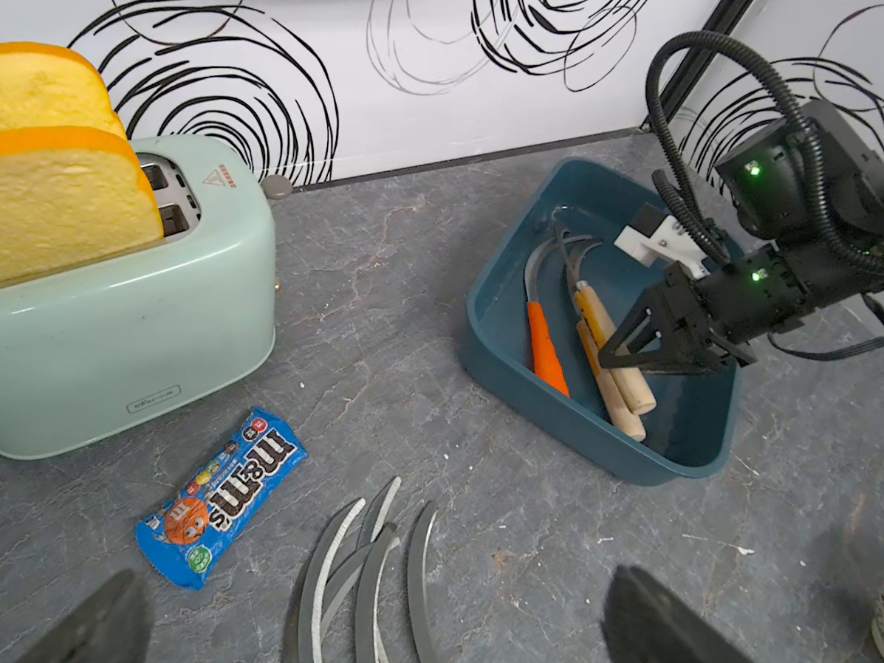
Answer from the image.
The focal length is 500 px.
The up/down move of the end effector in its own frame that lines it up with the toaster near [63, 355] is 7.1 centimetres down.
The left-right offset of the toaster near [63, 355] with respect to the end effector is 18.7 centimetres to the left.
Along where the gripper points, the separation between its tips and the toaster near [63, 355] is 19.1 centimetres.
